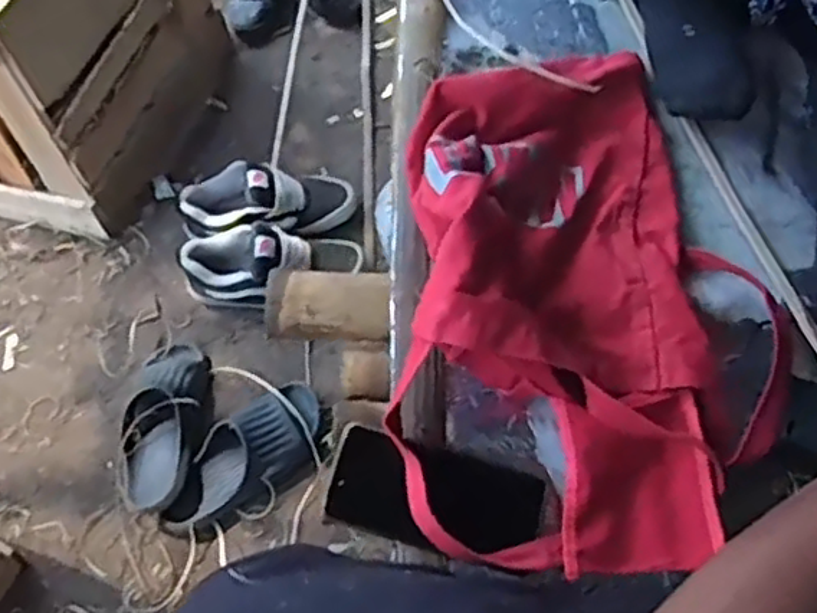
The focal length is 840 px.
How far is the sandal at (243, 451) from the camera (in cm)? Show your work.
Opposite edges: (162, 529), (320, 399)
True size across the view ≈ 28.5 cm
Size in pixels = √((320 − 162)² + (529 − 399)²) = 205 px
Distance = focal length × true size / size in pixels = 840 × 28.5 / 205 = 116.8 cm
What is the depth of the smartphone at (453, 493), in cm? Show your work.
Opposite edges: (334, 471), (538, 528)
True size across the view ≈ 16.5 cm
Size in pixels = √((538 − 334)² + (528 − 471)²) = 212 px
Distance = focal length × true size / size in pixels = 840 × 16.5 / 212 = 65.4 cm
